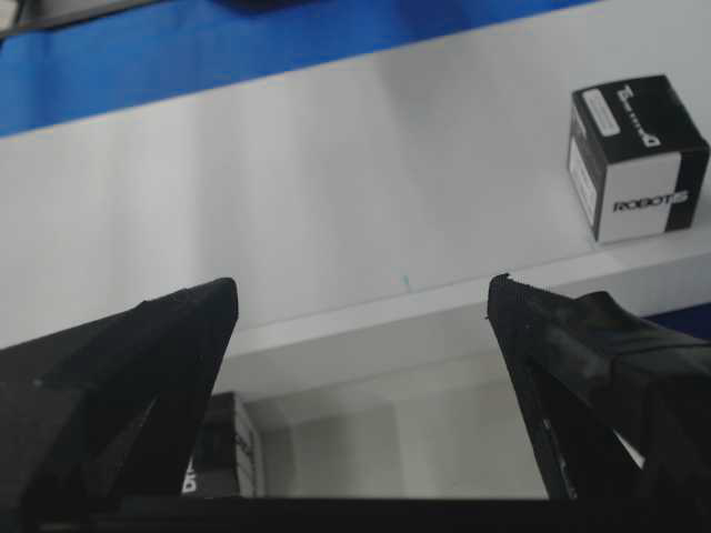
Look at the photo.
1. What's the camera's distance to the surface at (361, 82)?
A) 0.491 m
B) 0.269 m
A) 0.491 m
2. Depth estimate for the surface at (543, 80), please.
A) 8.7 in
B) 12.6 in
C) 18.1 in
C) 18.1 in
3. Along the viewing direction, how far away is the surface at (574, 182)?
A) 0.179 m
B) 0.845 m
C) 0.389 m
C) 0.389 m
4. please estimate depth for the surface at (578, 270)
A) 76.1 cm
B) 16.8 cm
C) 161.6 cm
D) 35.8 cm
D) 35.8 cm
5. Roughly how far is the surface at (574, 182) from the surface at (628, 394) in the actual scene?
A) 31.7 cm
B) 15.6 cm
A) 31.7 cm
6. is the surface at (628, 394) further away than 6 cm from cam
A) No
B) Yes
B) Yes
